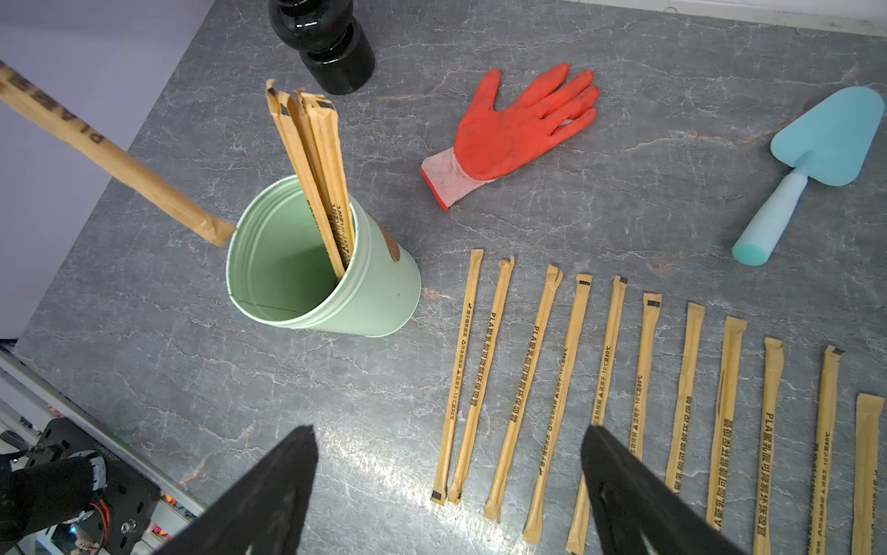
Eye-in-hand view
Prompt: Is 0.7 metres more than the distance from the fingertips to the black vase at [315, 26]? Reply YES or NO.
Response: YES

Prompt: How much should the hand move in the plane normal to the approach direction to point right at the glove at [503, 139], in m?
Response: right by 0.065 metres, then up by 0.052 metres

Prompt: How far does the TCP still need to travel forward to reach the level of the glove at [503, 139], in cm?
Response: 33.1 centimetres

